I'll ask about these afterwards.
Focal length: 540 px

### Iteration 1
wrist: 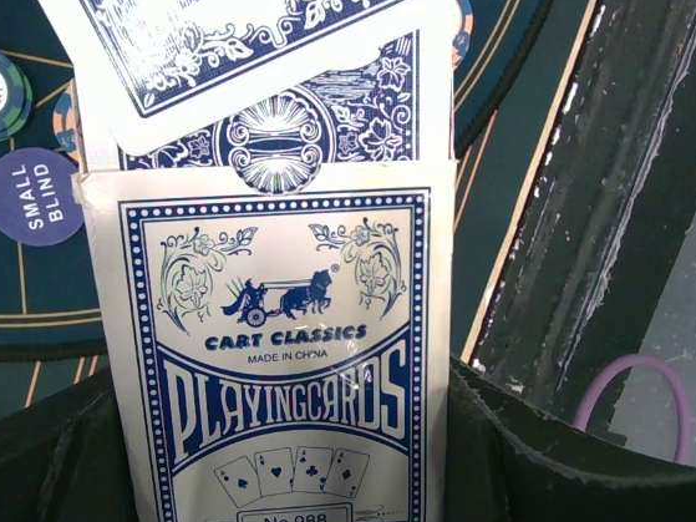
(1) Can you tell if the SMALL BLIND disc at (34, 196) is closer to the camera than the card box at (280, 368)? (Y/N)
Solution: N
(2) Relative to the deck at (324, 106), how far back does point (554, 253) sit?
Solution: around 0.242 m

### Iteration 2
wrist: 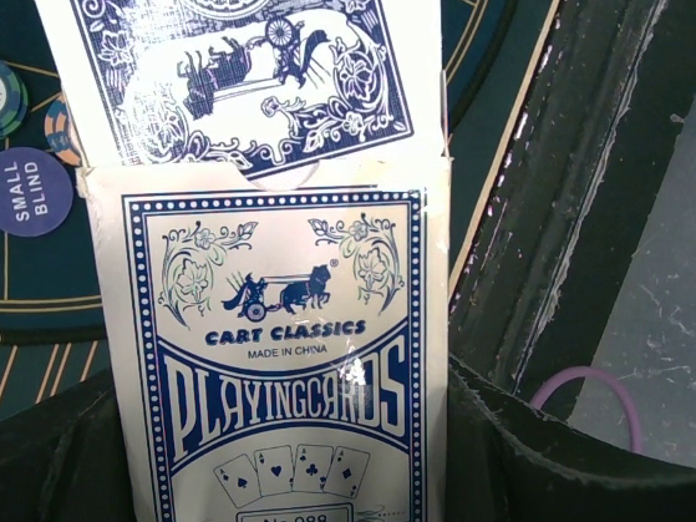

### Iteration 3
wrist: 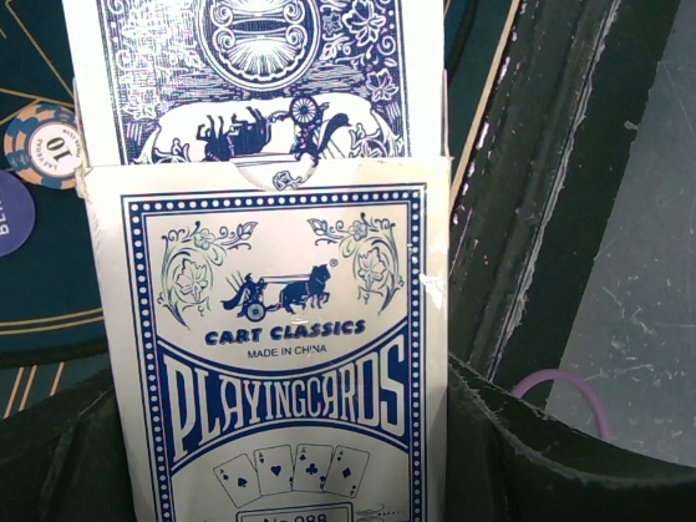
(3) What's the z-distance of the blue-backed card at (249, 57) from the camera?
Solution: around 0.090 m
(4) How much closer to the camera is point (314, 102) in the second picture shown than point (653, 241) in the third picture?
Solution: 0.299 m
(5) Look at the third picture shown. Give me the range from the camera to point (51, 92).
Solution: around 0.274 m

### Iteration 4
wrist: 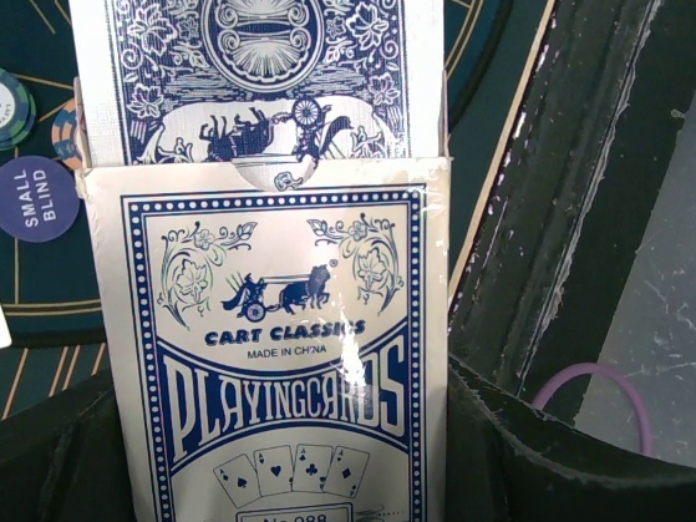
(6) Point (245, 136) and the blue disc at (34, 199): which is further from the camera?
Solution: the blue disc at (34, 199)
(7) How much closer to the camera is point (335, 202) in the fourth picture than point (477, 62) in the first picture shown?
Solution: 0.198 m
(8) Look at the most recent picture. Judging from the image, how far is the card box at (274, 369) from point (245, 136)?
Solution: around 0.042 m
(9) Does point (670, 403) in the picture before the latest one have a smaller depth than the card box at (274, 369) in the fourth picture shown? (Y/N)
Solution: N
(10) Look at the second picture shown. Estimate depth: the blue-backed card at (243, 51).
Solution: around 0.090 m
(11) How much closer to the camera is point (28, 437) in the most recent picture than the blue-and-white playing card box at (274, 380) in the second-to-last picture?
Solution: 0.024 m
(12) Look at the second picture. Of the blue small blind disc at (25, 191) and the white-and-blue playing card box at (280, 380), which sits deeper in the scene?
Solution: the blue small blind disc
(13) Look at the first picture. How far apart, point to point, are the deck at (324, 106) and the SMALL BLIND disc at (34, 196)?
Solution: around 0.216 m
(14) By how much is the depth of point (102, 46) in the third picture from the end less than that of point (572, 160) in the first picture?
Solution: 0.239 m
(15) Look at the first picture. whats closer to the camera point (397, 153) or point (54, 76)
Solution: point (397, 153)
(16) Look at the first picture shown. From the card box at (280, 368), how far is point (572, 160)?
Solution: around 0.281 m
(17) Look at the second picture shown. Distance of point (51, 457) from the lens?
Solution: around 0.076 m
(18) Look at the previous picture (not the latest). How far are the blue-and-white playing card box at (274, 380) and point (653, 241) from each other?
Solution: around 0.377 m
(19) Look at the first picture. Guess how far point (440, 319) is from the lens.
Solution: around 0.102 m
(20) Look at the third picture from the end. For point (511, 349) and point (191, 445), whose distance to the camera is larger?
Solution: point (511, 349)
